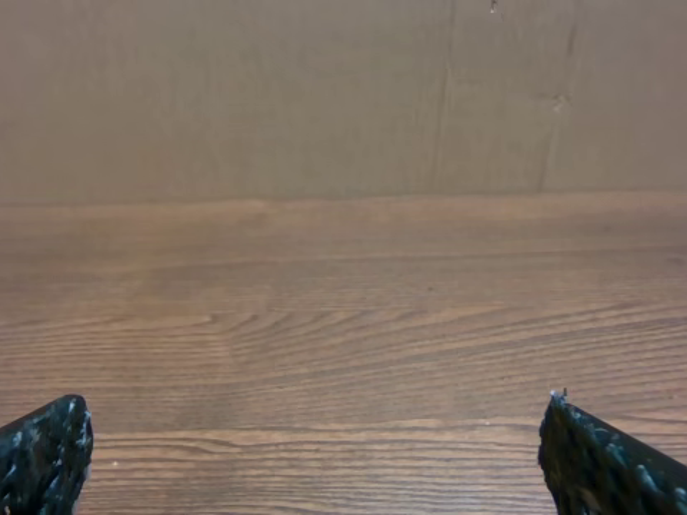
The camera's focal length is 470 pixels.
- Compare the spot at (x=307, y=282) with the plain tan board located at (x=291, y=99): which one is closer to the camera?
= spot at (x=307, y=282)
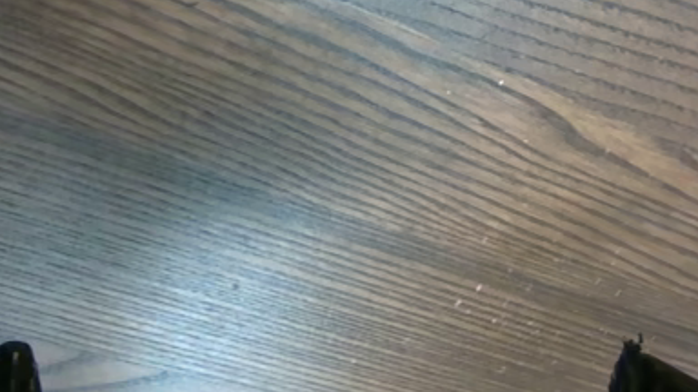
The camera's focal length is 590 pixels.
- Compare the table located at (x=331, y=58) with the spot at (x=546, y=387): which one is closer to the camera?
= table located at (x=331, y=58)
